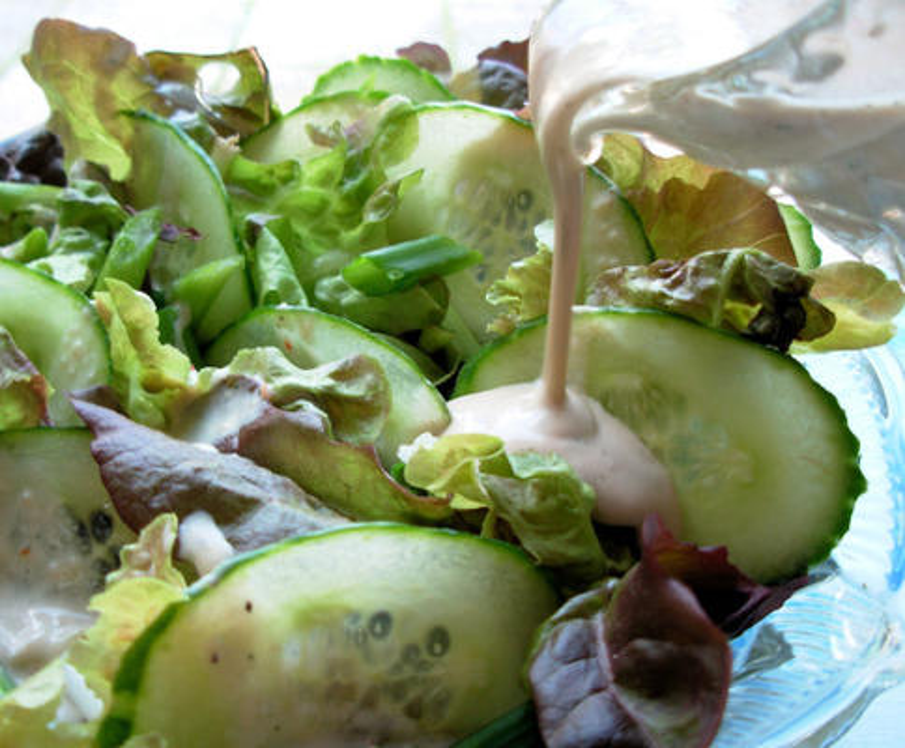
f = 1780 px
Let me know the length of the chopped green onion at pixel (408, 264). Give it in mm. Answer: 20 mm
Before I do anything, I need to know how wide the chopped green onion at pixel (408, 264) is. Give it in mm. Answer: 7 mm
Need the closer of the cucumber slice at pixel (711, 427) and the chopped green onion at pixel (408, 264) to the camera. Answer: The cucumber slice
